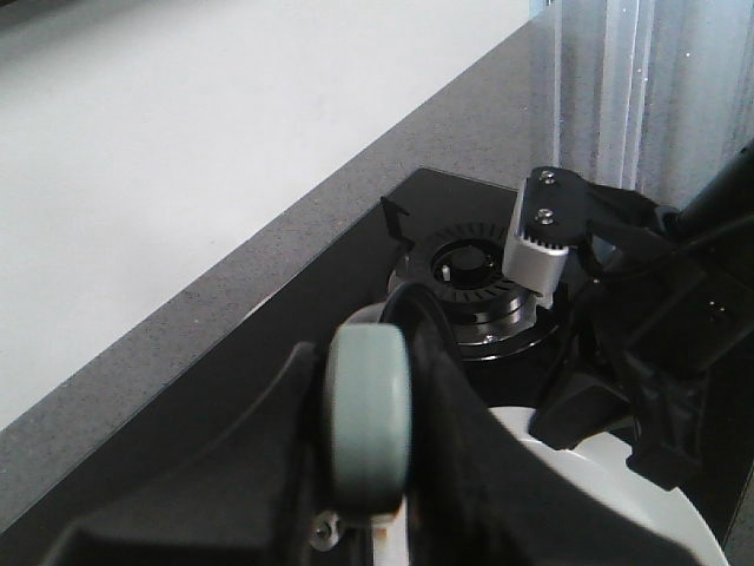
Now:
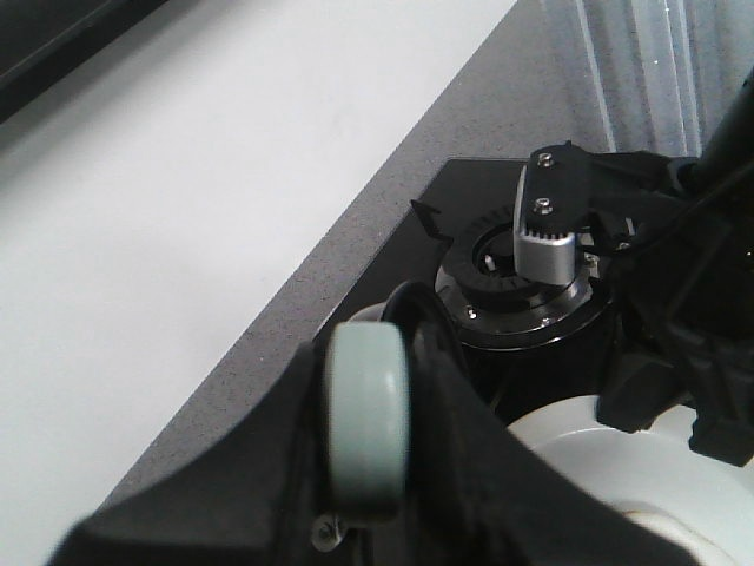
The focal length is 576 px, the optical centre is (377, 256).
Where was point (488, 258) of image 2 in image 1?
[445, 268]
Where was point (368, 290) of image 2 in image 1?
[320, 275]
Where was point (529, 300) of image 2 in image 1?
[477, 315]
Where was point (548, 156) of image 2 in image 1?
[550, 174]
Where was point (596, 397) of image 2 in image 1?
[533, 411]
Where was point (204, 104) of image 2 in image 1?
[196, 51]
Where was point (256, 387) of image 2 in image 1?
[185, 347]
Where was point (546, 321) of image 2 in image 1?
[489, 338]
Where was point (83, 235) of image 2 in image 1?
[41, 152]
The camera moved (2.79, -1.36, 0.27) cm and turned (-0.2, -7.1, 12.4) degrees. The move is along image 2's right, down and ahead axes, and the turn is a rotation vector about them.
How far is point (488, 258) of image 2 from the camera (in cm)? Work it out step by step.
Same point in image 1: (445, 268)
Lens distortion: small
Corrected for the turn = (445, 268) rotated by (0.2, 7.1, -12.4) degrees = (519, 243)
Disparity in x = 519 - 488 = 31 px
Pixels from centre = 519 - 377 = 142 px
Depth = (focal length * move right - pixels from centre * move ahead) / disparity = (576 * 2.79 - 142 * 0.27) / 31 = (1607.04 - 38.34) / 31 = 1568.7 / 31 = 50.6 cm
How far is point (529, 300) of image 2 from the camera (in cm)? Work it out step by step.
Same point in image 1: (477, 315)
Lens distortion: small
Corrected for the turn = (477, 315) rotated by (0.2, 7.1, -12.4) degrees = (563, 283)
Disparity in x = 563 - 529 = 34 px
Pixels from centre = 563 - 377 = 186 px
Depth = (focal length * move right - pixels from centre * move ahead) / disparity = (576 * 2.79 - 186 * 0.27) / 34 = (1607.04 - 50.22) / 34 = 1556.82 / 34 = 45.8 cm
